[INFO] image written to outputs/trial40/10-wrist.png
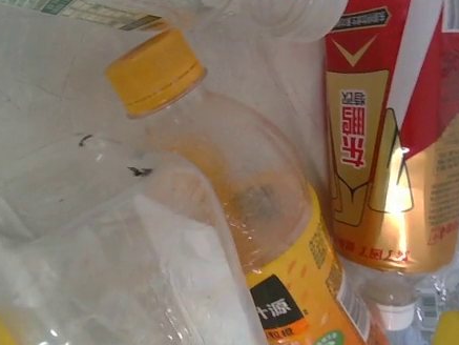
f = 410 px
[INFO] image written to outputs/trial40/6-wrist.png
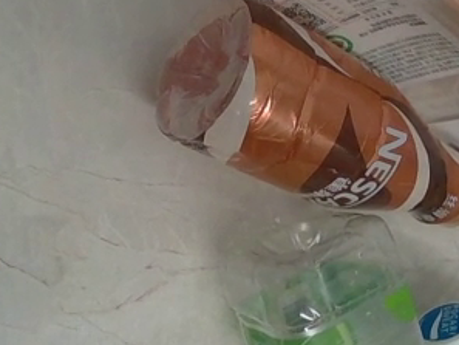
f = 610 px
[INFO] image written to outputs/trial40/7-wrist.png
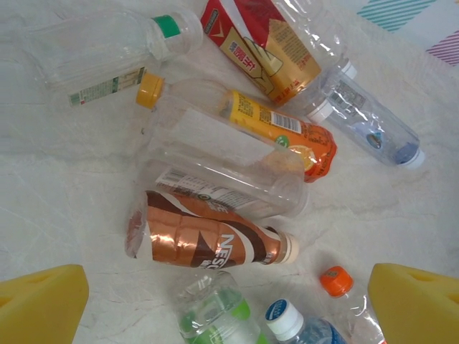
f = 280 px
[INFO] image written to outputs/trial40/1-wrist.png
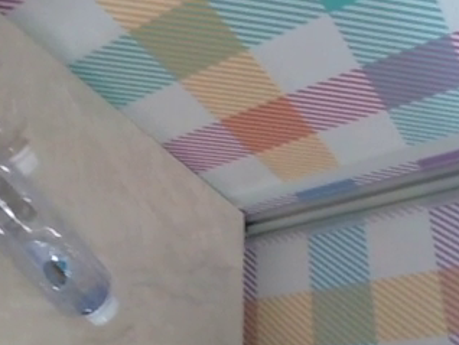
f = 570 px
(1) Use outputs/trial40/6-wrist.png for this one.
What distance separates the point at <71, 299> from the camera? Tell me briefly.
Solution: Close to 0.223 m.
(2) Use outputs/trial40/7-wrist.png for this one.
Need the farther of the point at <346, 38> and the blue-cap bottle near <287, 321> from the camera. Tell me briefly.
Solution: The point at <346, 38>, by depth.
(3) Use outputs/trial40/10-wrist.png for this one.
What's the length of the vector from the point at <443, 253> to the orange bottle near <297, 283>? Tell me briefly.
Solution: Best guess: 0.098 m.
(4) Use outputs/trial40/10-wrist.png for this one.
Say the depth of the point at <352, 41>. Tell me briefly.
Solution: Depth: 0.195 m.
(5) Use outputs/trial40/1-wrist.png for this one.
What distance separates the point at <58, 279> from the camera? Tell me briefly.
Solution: About 0.464 m.
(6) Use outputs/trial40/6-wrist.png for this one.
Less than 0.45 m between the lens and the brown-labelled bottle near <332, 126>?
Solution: Yes.
